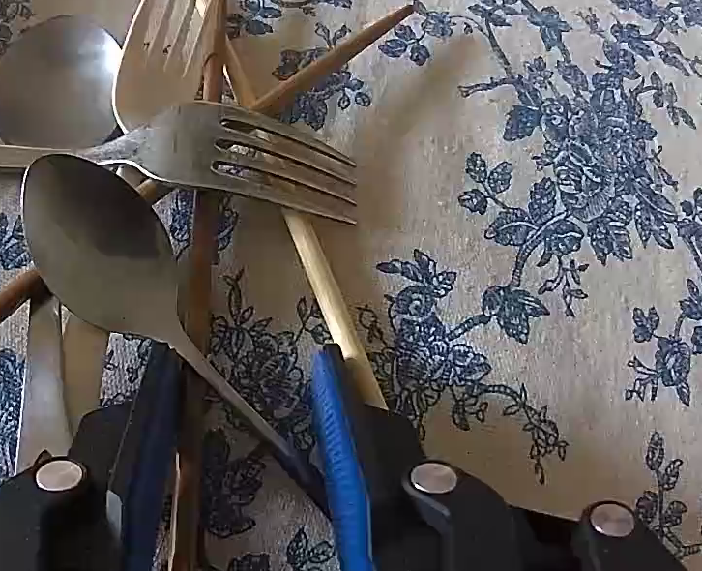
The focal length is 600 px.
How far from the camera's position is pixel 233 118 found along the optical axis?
0.14 meters

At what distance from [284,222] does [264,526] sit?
0.244 ft

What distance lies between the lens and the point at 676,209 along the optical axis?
17.3cm

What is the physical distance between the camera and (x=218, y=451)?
0.403ft

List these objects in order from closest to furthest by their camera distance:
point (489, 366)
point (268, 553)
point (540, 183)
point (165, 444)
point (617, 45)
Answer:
1. point (165, 444)
2. point (268, 553)
3. point (489, 366)
4. point (540, 183)
5. point (617, 45)

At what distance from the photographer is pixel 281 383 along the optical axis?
132 millimetres

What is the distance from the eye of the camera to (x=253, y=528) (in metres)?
0.12

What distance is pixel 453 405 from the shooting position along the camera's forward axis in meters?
0.14

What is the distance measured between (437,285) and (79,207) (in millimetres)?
86

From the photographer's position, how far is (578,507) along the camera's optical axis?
5.05 inches

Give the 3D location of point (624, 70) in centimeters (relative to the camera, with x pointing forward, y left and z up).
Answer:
(19.9, -10.7, 7.7)

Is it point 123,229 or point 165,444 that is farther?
point 123,229

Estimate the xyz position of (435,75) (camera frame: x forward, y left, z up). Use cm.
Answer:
(18.1, -2.9, 6.6)

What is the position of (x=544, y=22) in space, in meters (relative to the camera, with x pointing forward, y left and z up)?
(0.204, -0.078, 0.097)

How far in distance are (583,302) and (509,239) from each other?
27 mm

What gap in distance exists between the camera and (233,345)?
0.13 m

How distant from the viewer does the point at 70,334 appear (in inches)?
4.71

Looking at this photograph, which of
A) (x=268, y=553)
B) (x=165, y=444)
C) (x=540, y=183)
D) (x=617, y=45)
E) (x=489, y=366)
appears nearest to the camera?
(x=165, y=444)

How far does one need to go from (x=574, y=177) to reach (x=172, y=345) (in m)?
0.12

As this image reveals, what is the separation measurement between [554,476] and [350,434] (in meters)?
0.06

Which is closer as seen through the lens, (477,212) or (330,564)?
(330,564)

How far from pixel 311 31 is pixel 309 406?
0.12 metres

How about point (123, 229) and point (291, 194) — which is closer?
point (123, 229)
